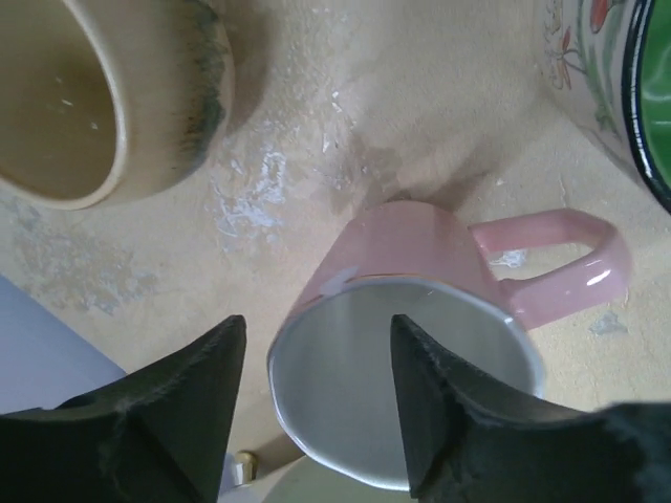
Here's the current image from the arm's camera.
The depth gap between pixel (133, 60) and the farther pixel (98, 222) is 15 centimetres.
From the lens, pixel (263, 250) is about 25 centimetres away.
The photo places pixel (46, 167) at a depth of 16 centimetres.
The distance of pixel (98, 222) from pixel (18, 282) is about 12 centimetres.
